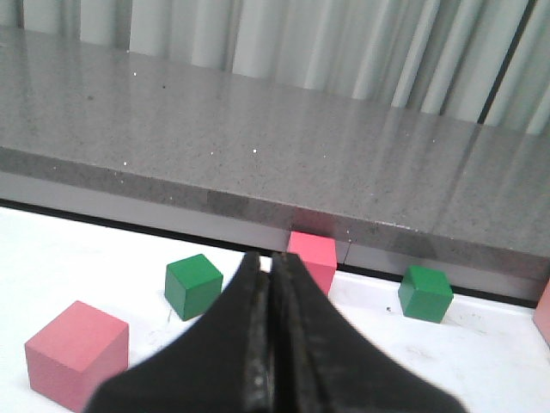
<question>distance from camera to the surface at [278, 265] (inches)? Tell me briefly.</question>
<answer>Somewhere near 4.6 in.</answer>
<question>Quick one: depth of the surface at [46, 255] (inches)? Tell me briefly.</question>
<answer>Around 20.9 in.</answer>
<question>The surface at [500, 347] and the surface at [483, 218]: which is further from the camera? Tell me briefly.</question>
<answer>The surface at [483, 218] is farther.</answer>
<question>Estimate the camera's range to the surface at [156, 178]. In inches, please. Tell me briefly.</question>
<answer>The camera is 22.0 in from the surface at [156, 178].</answer>
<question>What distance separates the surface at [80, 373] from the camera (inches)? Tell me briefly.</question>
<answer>About 13.3 in from the camera.</answer>
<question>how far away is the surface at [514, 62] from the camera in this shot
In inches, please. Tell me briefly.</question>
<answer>I'd estimate 41.2 in.</answer>
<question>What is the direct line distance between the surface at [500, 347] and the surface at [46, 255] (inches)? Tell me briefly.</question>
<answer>The distance is about 22.8 in.</answer>
